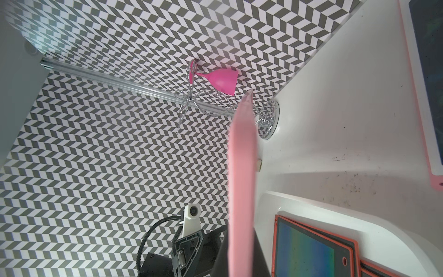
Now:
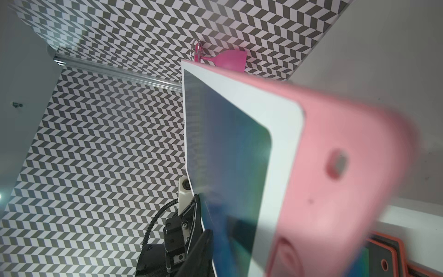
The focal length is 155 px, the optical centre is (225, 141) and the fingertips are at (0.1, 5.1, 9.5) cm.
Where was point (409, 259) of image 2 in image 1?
[362, 256]
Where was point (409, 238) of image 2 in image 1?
[363, 239]
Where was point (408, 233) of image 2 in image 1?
[361, 235]
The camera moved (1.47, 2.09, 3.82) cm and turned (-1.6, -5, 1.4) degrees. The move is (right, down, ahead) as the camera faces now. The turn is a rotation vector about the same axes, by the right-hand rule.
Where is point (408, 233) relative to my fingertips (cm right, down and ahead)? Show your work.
Match in image 1: (361, 235)
Lens distortion: small
With the camera's turn undone = (361, 235) rotated by (1.6, 5, -1.4) degrees = (387, 233)
Disparity in x = 387 - 408 = -21 px
Pixels from centre = 387 - 225 = 162 px
Depth = (focal length · move right - pixels from centre · move ahead) / disparity = (155 · 1.47 - 162 · 3.82) / (-21) = (227.85 - 618.84) / (-21) = -390.99 / (-21) = 18.6 cm
Right of the camera ≈ 22.0 cm
Down from the camera ≈ 10.3 cm
Offset = (right, down, depth) - fingertips = (22.0, 10.3, 18.6) - (0.1, 5.1, 9.5) = (21.9, 5.2, 9.1) cm
Would the fingertips close on that exact spot? no
